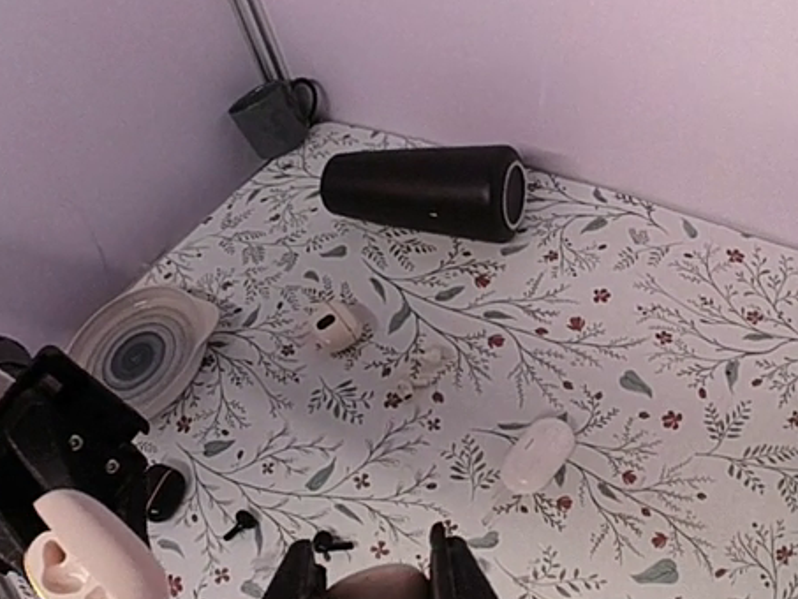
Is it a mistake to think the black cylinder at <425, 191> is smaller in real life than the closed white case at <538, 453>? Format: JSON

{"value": "yes"}

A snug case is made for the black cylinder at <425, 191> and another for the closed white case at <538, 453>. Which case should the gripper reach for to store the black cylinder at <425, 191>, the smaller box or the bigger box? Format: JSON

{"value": "the bigger box"}

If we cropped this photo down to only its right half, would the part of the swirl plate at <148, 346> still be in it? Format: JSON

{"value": "no"}

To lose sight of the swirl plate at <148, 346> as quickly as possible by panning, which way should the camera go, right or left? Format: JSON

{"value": "right"}

